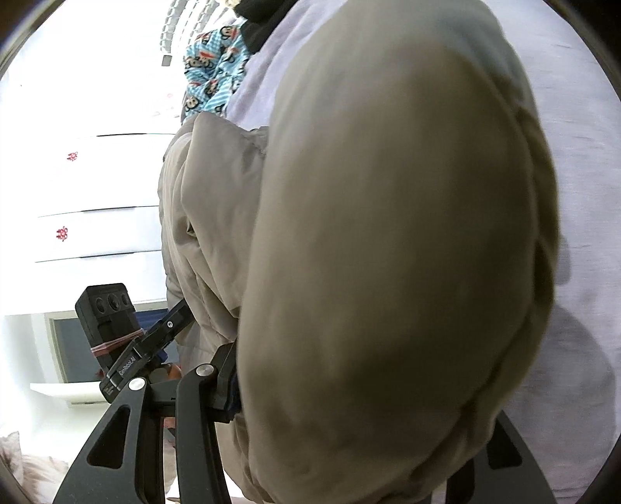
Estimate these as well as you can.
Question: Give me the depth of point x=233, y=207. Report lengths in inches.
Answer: 3.6

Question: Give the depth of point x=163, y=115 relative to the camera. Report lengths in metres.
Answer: 1.467

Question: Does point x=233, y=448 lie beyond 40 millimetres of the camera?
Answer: yes

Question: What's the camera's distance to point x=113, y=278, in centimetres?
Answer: 154.7

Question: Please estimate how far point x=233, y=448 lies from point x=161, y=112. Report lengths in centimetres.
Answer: 224.8

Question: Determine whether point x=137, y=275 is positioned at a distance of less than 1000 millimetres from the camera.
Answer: no

